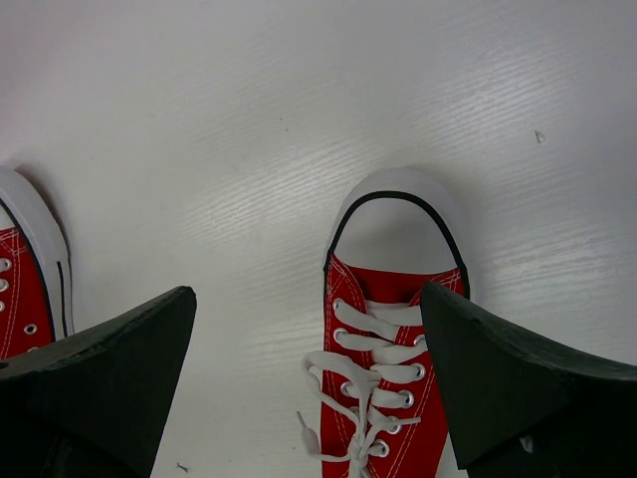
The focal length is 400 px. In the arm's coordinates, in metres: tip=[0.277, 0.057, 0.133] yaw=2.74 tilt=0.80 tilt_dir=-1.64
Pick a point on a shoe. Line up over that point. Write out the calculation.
Shoe: pixel (392, 243)
Going straight down, the gripper lands at: (350, 261)
Gap right in the picture ~ 0.023 m
Gap up in the picture ~ 0.011 m
Picture right, in the arm's axes = (cos(yaw), sin(yaw)) = (cos(2.74), sin(2.74)) = (-0.920, 0.391)
Picture up, in the arm's axes = (-sin(yaw), cos(yaw)) = (-0.391, -0.920)
Move = gap right * picture right + gap up * picture up = 0.023 * (-0.920, 0.391) + 0.011 * (-0.391, -0.920) = (-0.025, -0.001) m
Goal = tip + move = (0.277, 0.057) + (-0.025, -0.001) = (0.252, 0.056) m
Distance to move = sqrt((-0.025)**2 + (-0.001)**2) = 0.025 m
Already lined up (within 0.02 m)? 0.025 >= 0.02, so no
